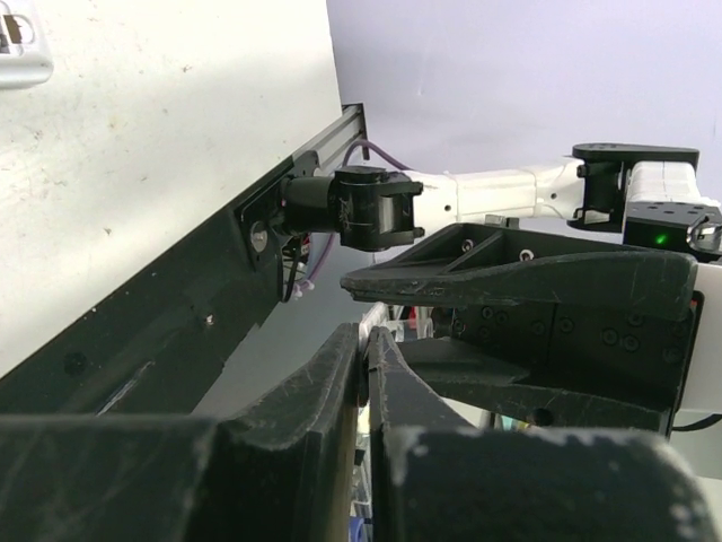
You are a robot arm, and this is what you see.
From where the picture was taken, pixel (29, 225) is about 28 centimeters away.
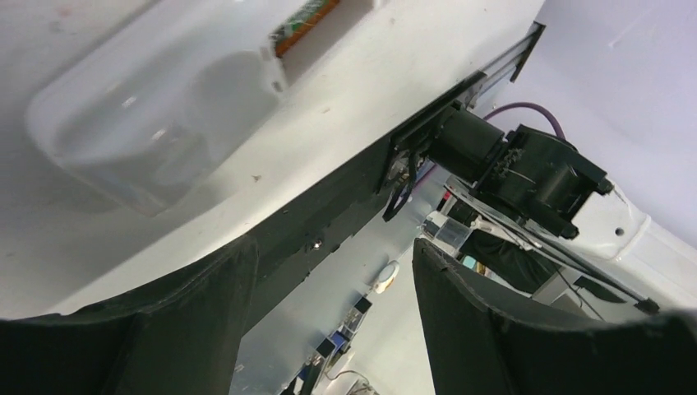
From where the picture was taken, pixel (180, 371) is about 8 centimeters away.
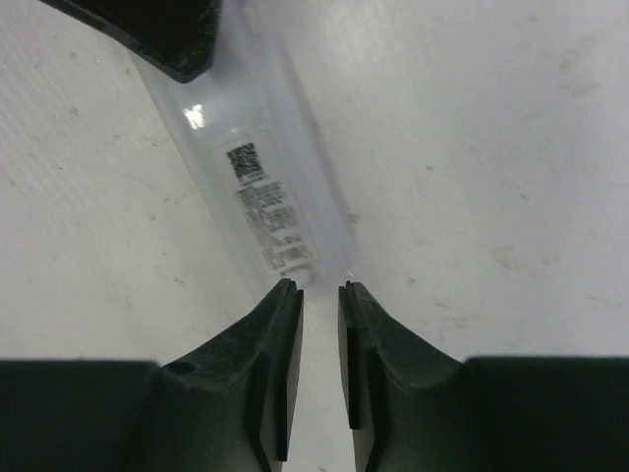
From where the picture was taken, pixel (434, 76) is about 17 centimeters away.
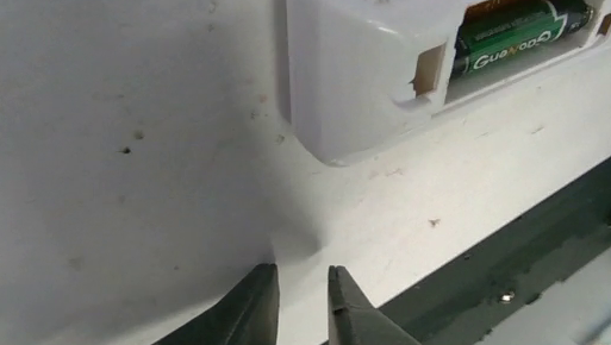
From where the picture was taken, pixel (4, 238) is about 10 centimeters away.
